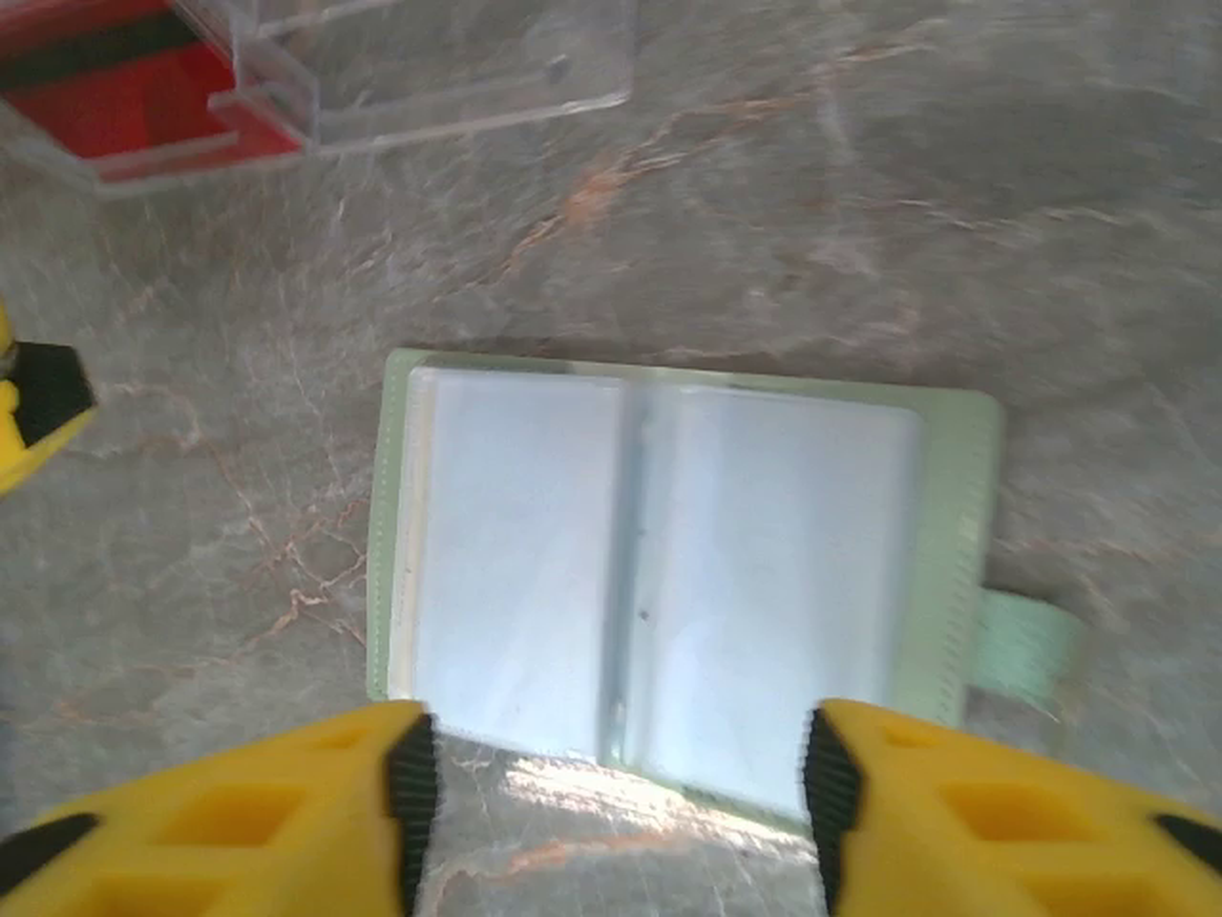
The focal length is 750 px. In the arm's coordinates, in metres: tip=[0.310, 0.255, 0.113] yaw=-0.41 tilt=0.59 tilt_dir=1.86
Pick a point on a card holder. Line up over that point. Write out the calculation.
Card holder: pixel (669, 593)
Going straight down, the gripper lands at: (768, 597)
Offset right in the picture: about -0.025 m
Offset up in the picture: about -0.001 m
Picture right, in the arm's axes = (cos(yaw), sin(yaw)) = (cos(-0.41), sin(-0.41)) = (0.917, -0.399)
Picture up, in the arm's axes = (-sin(yaw), cos(yaw)) = (0.399, 0.917)
Move = offset right * picture right + offset up * picture up = -0.025 * (0.917, -0.399) + (-0.001) * (0.399, 0.917) = (-0.023, 0.009) m
Goal = tip + move = (0.310, 0.255) + (-0.023, 0.009) = (0.287, 0.264) m
Length of the move = sqrt((-0.023)^2 + 0.009^2) = 0.025 m
Already lined up (within 0.02 m)? 0.025 >= 0.02, so no
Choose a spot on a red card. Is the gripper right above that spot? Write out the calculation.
Red card: pixel (134, 96)
Going straight down, the gripper lands at: (768, 597)
Offset right in the picture: about -0.174 m
Offset up in the picture: about 0.135 m
Picture right, in the arm's axes = (cos(yaw), sin(yaw)) = (cos(-0.41), sin(-0.41)) = (0.917, -0.399)
Picture up, in the arm's axes = (-sin(yaw), cos(yaw)) = (0.399, 0.917)
Move = offset right * picture right + offset up * picture up = -0.174 * (0.917, -0.399) + 0.135 * (0.399, 0.917) = (-0.106, 0.193) m
Goal = tip + move = (0.310, 0.255) + (-0.106, 0.193) = (0.204, 0.448) m
Length of the move = sqrt((-0.106)^2 + 0.193^2) = 0.220 m
Lined up (within 0.02 m)? 0.220 >= 0.02, so no
